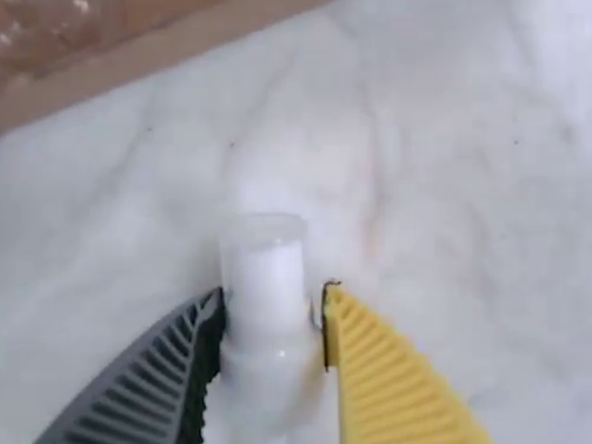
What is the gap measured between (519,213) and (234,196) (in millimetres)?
79

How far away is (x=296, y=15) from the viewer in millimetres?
137

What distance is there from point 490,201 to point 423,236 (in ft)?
0.069

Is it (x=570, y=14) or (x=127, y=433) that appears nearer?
(x=127, y=433)

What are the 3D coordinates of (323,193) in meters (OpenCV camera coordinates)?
(0.007, -0.008, 0.142)

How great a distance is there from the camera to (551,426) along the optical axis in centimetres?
15.9

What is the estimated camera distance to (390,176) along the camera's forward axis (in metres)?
0.144

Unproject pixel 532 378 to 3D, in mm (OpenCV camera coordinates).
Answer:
(69, 46, 157)

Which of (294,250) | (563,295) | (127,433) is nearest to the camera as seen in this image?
(127,433)

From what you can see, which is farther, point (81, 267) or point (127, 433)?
point (81, 267)

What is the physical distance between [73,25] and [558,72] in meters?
0.127

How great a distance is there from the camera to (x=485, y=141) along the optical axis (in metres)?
0.147

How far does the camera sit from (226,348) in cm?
12.0

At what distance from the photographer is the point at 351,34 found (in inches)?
5.46

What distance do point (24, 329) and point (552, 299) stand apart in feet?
0.477

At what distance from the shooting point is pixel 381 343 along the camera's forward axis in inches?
4.27

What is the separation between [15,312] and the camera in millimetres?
136
